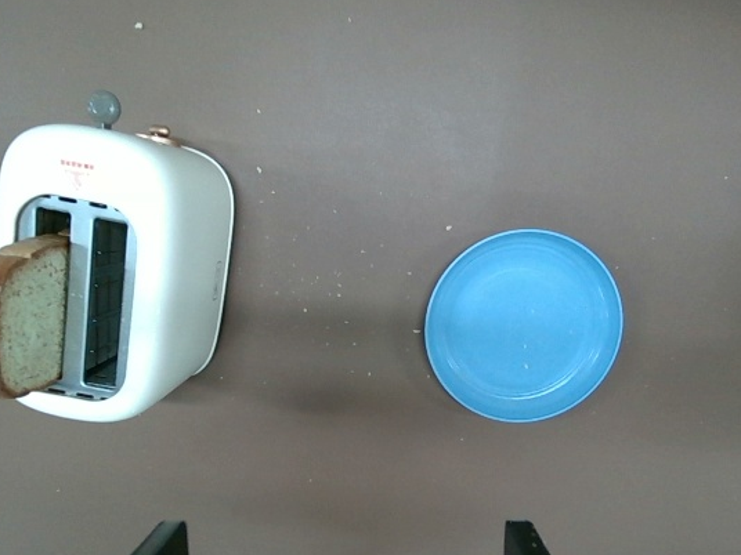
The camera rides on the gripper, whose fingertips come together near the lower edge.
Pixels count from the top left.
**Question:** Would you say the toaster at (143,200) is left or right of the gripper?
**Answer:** Pretty sure it's left.

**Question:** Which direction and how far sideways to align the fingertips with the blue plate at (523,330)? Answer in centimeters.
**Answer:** 15.6 centimeters right, roughly.

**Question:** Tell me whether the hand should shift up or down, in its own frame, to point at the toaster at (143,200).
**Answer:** You'd move up.

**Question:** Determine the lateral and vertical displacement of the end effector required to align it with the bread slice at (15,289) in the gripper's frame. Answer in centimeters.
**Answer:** Shift 22.5 centimeters left and 7.3 centimeters up.

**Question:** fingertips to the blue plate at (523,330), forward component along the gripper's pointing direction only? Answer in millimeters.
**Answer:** It's 394 millimeters.

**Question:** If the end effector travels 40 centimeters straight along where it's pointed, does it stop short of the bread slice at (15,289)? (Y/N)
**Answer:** N.

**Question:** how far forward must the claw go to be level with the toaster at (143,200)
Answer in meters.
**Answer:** That'd be 0.227 meters.

